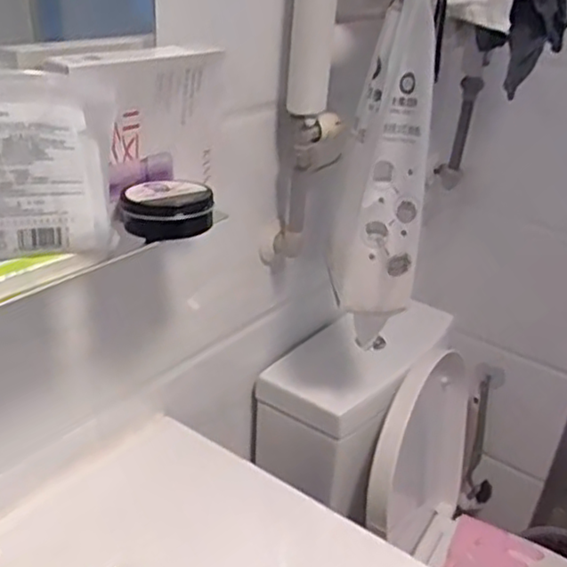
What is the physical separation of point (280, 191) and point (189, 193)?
0.335 meters

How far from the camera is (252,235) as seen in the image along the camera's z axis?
0.935 metres

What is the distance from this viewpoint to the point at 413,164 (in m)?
0.775

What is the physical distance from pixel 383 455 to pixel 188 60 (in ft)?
2.061

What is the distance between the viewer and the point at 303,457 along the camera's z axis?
40.13 inches

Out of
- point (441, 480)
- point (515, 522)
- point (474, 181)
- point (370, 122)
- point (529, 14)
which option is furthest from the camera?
point (515, 522)

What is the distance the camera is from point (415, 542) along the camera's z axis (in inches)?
53.73

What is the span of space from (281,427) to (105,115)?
1.967ft

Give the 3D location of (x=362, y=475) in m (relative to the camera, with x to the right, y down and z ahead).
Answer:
(0.116, 0.283, 0.984)

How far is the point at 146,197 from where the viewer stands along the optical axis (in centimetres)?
61.4

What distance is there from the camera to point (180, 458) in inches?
32.00

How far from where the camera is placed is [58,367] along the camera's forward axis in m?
0.724

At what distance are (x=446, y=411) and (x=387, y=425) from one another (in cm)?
32.3

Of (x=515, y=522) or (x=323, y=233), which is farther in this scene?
(x=515, y=522)

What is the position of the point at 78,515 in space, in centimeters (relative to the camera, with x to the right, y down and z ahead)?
(-24.1, 27.4, 78.6)

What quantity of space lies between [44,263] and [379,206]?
0.403 m

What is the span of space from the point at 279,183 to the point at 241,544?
46.7 centimetres

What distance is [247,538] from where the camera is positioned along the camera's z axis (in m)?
0.776

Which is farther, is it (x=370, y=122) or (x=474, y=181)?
(x=474, y=181)

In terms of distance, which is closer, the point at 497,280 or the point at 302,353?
the point at 302,353

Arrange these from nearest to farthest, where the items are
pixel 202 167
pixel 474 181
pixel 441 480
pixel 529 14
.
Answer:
pixel 202 167 < pixel 529 14 < pixel 441 480 < pixel 474 181

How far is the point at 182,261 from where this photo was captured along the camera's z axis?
831 millimetres

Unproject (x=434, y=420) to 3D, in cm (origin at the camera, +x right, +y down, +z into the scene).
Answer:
(29.0, 26.4, 129.2)
